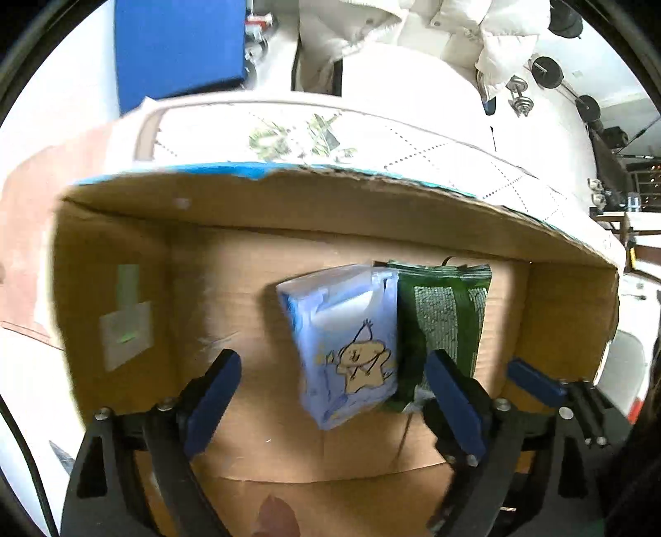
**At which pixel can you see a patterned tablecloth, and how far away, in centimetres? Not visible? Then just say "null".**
(413, 144), 21.1 cm

